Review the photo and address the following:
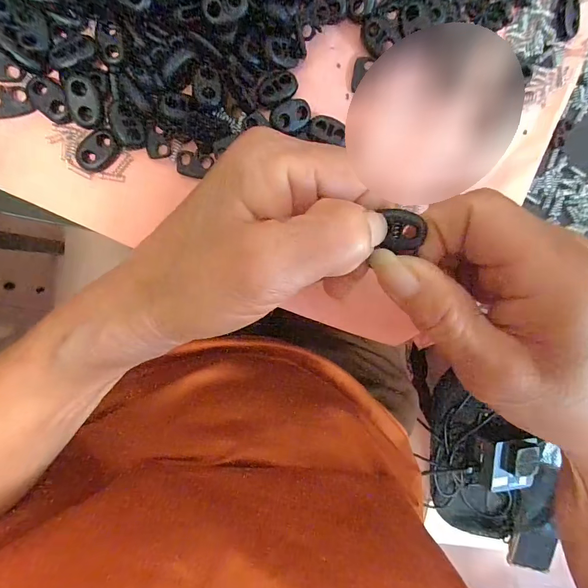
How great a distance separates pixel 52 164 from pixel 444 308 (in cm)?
18.4

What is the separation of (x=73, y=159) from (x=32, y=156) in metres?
0.018

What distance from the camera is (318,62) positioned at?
0.187 metres

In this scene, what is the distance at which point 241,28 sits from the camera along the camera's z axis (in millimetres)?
167

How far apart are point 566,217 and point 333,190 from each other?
0.571 ft

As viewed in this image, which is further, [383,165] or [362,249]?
[383,165]

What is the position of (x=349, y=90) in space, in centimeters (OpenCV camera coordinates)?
(2.9, -10.7, 19.2)

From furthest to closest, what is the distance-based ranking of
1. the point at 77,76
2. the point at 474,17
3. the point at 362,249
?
1. the point at 474,17
2. the point at 77,76
3. the point at 362,249

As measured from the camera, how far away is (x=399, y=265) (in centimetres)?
13.4

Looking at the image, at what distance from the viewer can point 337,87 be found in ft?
0.625

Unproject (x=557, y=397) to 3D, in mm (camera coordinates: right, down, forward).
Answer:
(92, 36, 127)

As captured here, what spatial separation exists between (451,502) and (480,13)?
1.930 feet

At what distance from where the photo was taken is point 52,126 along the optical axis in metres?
0.170

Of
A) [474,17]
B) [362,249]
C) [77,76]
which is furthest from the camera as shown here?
[474,17]

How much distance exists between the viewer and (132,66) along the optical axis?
16.4 cm

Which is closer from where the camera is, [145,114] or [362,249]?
[362,249]

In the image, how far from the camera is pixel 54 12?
15.6 centimetres

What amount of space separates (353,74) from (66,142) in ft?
0.479

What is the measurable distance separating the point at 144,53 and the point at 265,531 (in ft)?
0.852

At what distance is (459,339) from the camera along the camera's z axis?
0.131 metres

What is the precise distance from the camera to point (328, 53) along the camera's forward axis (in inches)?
7.41

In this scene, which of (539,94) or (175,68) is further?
(539,94)

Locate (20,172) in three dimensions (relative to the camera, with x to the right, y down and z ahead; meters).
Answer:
(-0.126, -0.056, 0.169)
